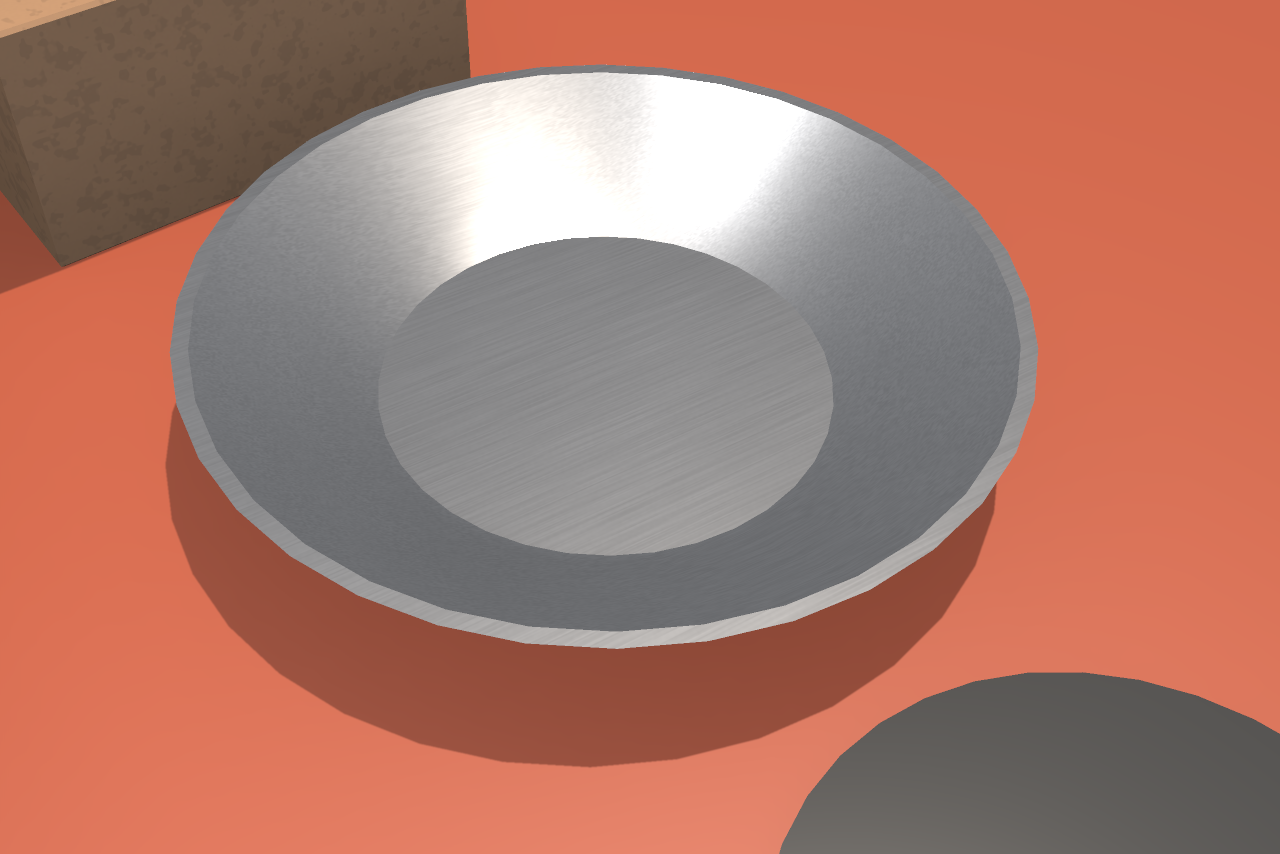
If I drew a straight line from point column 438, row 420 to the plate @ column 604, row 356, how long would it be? 0.035 m
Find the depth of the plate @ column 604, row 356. 0.287 m
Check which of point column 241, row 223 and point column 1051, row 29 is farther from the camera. Point column 1051, row 29
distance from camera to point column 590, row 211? 0.314 m
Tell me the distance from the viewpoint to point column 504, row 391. 0.280 m
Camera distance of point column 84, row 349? 0.291 m
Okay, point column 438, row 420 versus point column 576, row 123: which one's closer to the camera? Point column 438, row 420
